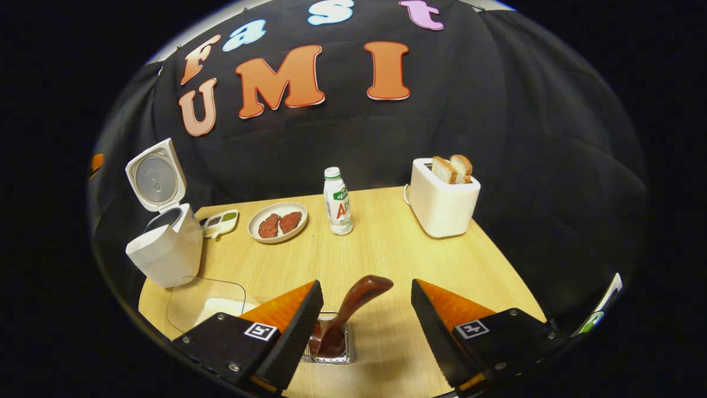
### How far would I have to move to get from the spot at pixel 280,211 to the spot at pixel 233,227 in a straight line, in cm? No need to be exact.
~20 cm

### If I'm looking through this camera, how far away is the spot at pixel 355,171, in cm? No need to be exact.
I'd say 75 cm.

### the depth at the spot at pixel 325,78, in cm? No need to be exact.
The depth is 55 cm.

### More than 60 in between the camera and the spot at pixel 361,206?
No

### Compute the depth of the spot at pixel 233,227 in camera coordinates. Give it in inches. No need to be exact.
It's roughly 23 in from the lens.

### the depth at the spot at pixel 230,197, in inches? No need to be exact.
The spot at pixel 230,197 sits about 31 in away.

